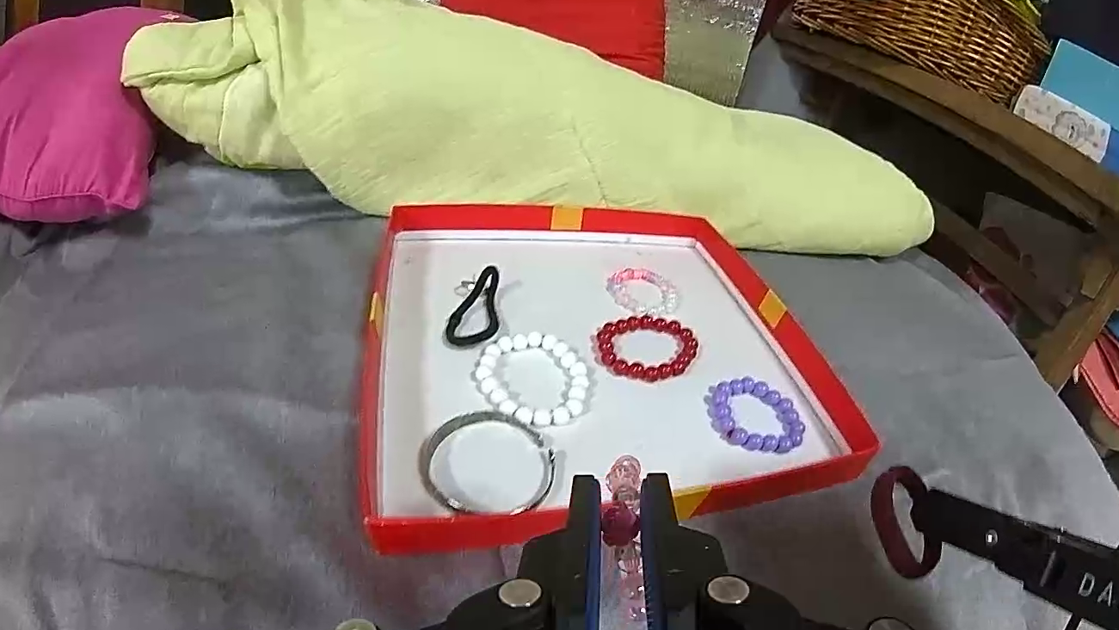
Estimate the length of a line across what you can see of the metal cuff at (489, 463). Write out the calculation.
Real size ≈ 6.6 cm
Endpoints: (419, 463), (554, 463)
Apparent size = 554 − 419 = 135 px
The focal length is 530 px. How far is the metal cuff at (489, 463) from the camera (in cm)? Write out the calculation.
Depth = focal length × real size / apparent size = 530 × 6.6 / 135 = 25.9 cm
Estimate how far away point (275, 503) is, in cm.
20.1
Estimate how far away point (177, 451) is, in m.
0.200
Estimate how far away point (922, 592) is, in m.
0.230
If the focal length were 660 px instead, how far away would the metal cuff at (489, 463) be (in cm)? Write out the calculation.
Depth = focal length × real size / apparent size = 660 × 6.6 / 135 = 32.3 cm
